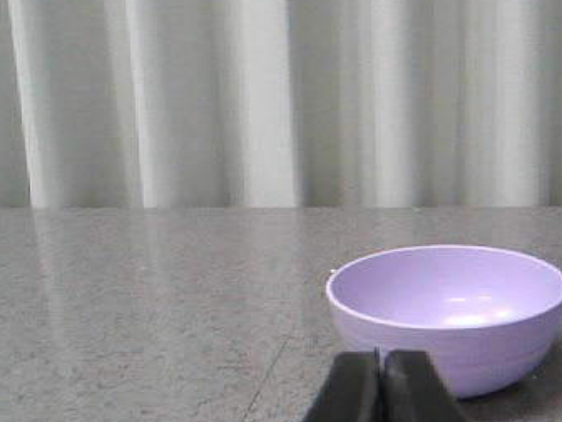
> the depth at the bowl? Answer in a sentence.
The bowl is at a depth of 20 in.
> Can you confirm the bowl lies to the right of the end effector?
yes
